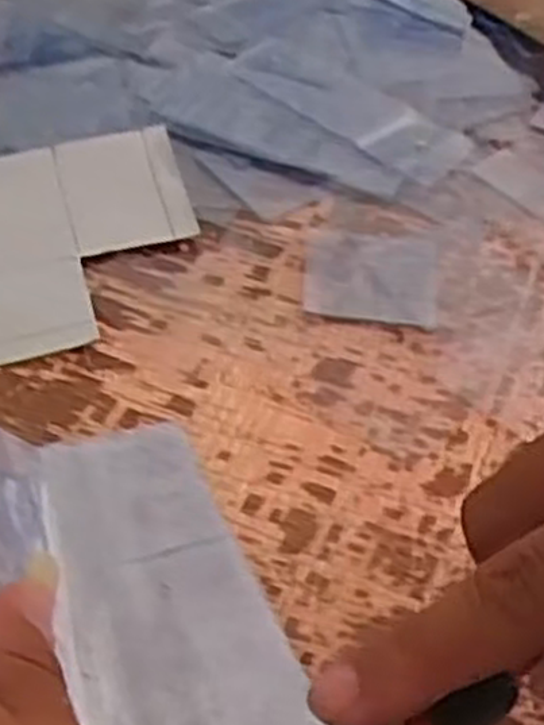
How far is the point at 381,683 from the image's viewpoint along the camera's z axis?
0.705ft

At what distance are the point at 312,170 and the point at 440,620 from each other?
0.25 meters

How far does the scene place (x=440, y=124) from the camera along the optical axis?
44.5 centimetres

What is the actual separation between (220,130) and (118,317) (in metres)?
0.11

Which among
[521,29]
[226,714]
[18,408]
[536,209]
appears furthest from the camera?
[521,29]

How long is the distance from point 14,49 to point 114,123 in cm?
6.6

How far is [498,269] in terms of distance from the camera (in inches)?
15.46

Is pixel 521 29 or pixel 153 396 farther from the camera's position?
pixel 521 29

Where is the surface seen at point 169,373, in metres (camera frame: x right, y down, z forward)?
(-0.034, 0.004, 0.346)

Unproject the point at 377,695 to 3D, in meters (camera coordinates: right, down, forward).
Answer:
(0.022, 0.070, 0.215)

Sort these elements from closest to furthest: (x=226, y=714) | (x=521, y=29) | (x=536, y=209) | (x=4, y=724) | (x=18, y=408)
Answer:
(x=4, y=724), (x=226, y=714), (x=18, y=408), (x=536, y=209), (x=521, y=29)

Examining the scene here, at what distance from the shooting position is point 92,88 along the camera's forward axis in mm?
446

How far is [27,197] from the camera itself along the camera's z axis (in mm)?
396

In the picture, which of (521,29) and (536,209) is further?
(521,29)

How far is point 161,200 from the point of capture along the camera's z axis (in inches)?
15.62

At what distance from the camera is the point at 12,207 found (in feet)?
1.29

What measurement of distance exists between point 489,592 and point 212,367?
0.16 meters

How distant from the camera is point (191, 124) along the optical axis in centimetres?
43.2

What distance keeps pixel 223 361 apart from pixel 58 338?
56 millimetres

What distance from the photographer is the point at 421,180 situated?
42.3 cm

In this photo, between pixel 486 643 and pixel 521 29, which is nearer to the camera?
pixel 486 643

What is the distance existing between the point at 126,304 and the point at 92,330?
2.0 cm

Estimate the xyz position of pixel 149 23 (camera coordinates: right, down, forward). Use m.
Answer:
(-0.055, -0.151, 0.482)
